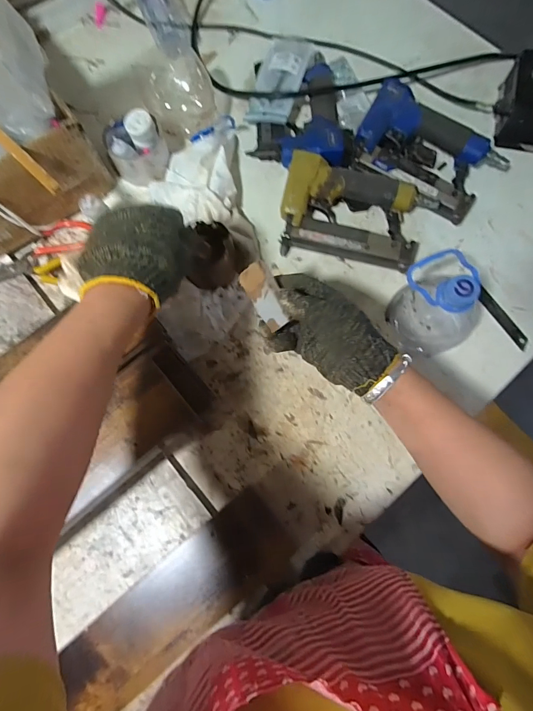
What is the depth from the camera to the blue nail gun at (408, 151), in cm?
52.7
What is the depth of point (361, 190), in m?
0.479
